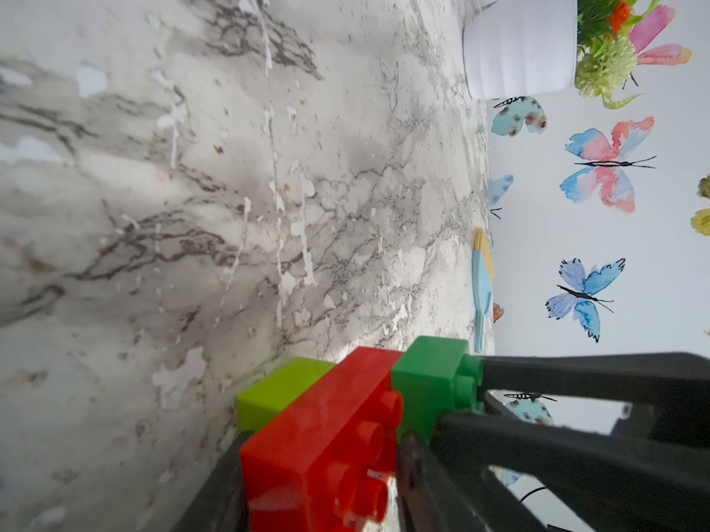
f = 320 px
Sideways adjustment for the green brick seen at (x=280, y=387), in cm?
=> 1.2 cm to the left to line up with the green brick seen at (x=280, y=387).
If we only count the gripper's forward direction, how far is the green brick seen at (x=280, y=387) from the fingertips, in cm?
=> Approximately 0.9 cm.
